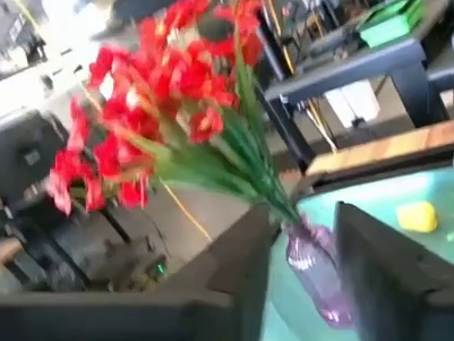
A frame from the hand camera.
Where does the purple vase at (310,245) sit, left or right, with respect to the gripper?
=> Right
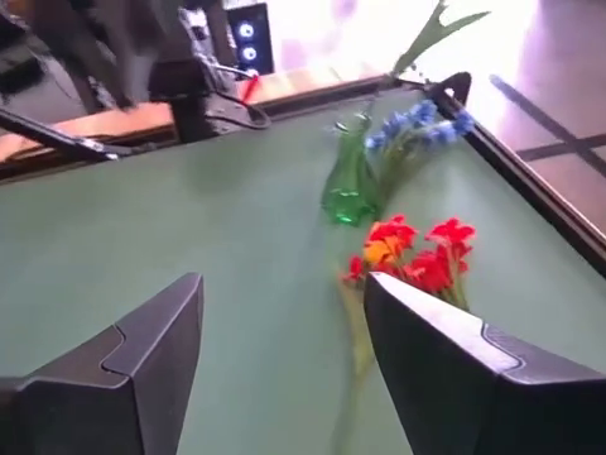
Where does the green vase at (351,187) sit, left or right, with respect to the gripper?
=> Right
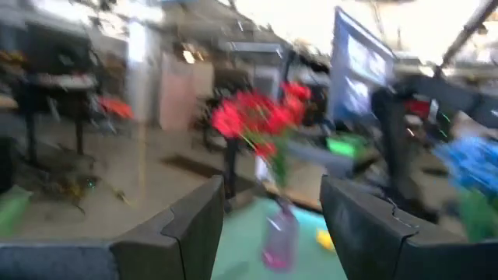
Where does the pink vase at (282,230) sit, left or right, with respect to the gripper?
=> Right
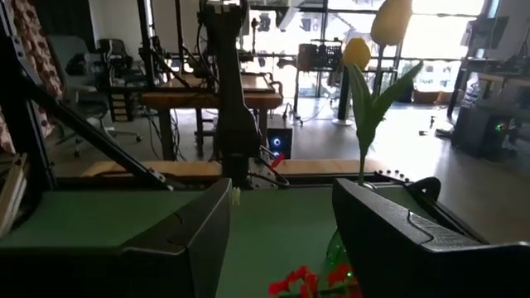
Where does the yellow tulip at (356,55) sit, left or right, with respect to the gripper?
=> Right
